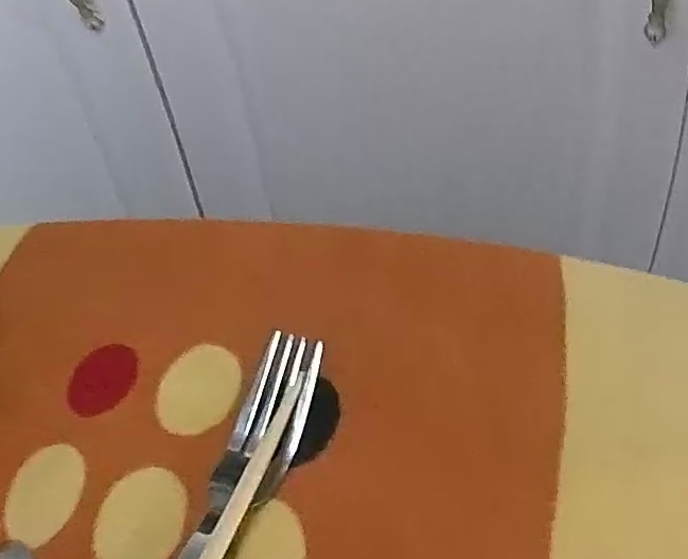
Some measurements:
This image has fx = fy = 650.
Input: What distance is the mat @ (667, 491) from the camera at?
Output: Around 0.193 meters.
Input: what is distance of the silver fork @ (245, 471) to the camera
Output: Close to 0.196 meters.
Input: What's the range from the camera to pixel (521, 512)?
Output: Looks like 0.190 meters.
Input: Pixel (241, 250) and pixel (125, 385): which of them is farther from the lens?
Output: Farther: pixel (241, 250)
